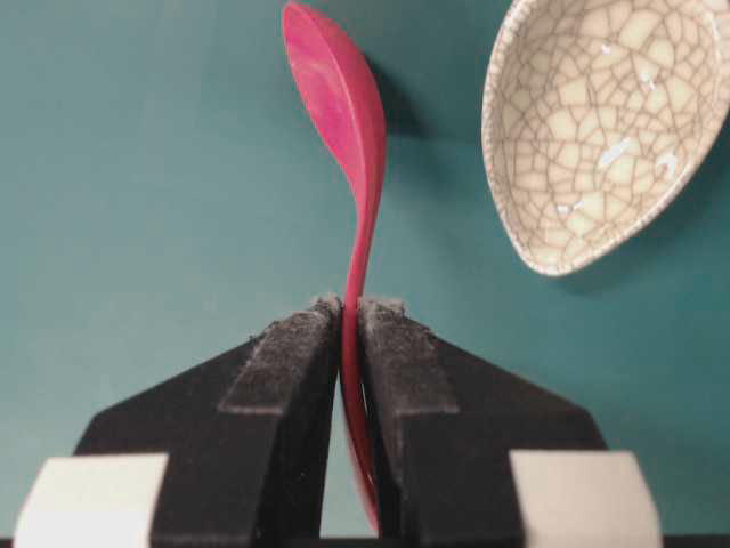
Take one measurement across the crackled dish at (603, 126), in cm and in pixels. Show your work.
Actual size ≈ 6.0 cm
Opposite edges: (481, 138), (716, 138)
Size in the image = 716 - 481 = 235 px
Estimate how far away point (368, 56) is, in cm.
22.1
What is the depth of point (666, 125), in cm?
20.1
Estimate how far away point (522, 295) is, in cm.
23.1
